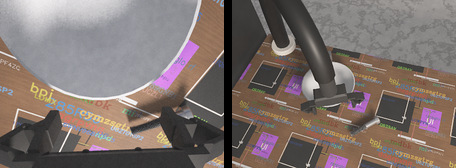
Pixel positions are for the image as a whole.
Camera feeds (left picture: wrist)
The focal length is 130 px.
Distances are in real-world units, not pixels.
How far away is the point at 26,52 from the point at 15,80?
7.8 centimetres

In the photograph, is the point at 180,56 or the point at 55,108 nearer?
the point at 180,56

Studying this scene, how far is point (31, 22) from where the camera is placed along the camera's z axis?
12.6 cm

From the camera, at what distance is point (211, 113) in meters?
0.219

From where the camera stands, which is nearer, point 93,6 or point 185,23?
point 185,23

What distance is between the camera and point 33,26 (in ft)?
0.422

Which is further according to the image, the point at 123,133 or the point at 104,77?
the point at 123,133

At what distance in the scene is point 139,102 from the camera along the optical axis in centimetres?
20.2

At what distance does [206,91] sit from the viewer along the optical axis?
20.0 cm

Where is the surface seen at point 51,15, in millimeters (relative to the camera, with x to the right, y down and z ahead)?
(-66, -75, 138)

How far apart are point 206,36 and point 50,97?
9.13 inches

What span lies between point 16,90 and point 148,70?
0.185 meters

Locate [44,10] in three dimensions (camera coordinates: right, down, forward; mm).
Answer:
(-71, -77, 132)

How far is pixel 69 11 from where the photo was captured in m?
0.141

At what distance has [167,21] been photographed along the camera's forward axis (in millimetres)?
130

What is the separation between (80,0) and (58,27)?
0.124ft

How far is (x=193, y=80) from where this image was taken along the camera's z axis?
0.623 feet
